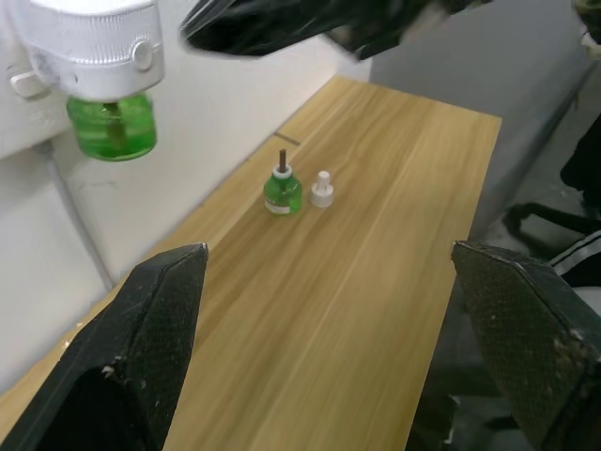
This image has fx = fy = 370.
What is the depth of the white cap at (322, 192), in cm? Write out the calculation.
Real size ≈ 4.4 cm
Edge pixels: (322, 171), (322, 208)
Apparent size = 208 - 171 = 37 px
Distance from the camera = focal length · real size / apparent size = 370 · 4.4 / 37 = 44.0 cm
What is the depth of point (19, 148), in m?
0.208
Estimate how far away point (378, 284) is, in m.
0.364
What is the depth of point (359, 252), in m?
0.390
